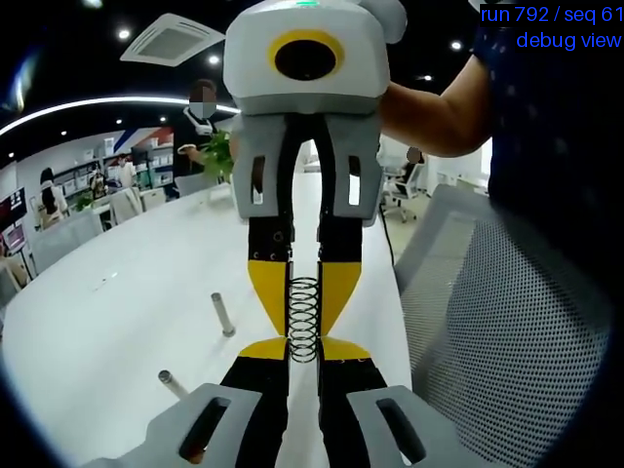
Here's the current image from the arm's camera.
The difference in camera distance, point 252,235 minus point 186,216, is -23 inches.
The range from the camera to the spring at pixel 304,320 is 4 inches.
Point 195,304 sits 10 inches from the camera.
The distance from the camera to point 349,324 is 9 inches.
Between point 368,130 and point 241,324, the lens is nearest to point 368,130.
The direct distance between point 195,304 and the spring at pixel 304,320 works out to 9 inches.
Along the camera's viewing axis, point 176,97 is 103 inches out.
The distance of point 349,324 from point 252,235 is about 7 inches.
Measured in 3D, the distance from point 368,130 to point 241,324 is 9 inches.
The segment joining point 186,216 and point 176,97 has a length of 154 inches.
